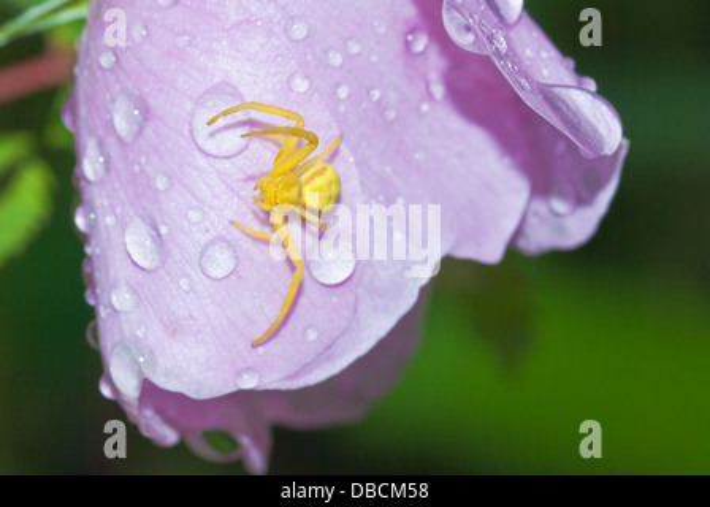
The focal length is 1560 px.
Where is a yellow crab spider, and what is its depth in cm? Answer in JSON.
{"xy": [290, 187], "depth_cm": 9.6}
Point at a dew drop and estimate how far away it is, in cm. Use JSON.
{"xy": [585, 119], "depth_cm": 9.4}
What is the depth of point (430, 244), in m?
0.103
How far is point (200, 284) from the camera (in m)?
0.096
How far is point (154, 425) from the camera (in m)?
0.105
